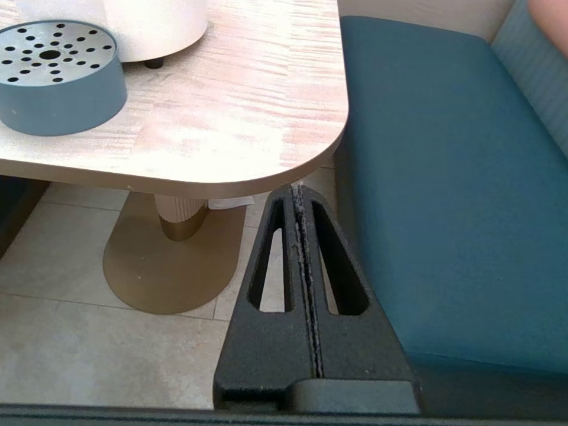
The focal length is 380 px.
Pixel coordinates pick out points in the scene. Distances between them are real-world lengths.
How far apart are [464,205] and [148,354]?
79.2 cm

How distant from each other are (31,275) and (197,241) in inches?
18.36

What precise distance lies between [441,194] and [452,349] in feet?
1.034

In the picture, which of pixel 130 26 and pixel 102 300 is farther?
pixel 102 300

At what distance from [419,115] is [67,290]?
3.358 feet

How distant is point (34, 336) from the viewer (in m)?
0.897

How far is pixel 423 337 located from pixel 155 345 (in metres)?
0.649

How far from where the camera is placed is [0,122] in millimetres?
334

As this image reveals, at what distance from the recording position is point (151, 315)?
98.0cm

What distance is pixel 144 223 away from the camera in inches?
46.18

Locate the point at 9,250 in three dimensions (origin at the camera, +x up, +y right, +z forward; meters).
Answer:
(-0.108, -0.794, 1.036)

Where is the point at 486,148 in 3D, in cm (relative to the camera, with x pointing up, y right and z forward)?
(14.8, 45.9, 90.2)

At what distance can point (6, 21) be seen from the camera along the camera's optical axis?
0.464 m

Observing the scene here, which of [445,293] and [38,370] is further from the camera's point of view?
[38,370]

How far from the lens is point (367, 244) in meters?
0.717

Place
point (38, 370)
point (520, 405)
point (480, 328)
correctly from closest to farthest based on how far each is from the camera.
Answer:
point (480, 328)
point (520, 405)
point (38, 370)

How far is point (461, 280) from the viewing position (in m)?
0.657

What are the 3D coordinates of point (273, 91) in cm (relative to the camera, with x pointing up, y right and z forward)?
(13.3, -1.3, 41.9)

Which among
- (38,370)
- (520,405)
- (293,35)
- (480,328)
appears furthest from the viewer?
(38,370)

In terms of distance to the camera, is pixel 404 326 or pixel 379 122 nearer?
pixel 404 326

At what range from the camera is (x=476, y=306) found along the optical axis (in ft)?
2.060

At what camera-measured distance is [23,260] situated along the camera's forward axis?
3.360ft

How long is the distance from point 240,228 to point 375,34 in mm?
759
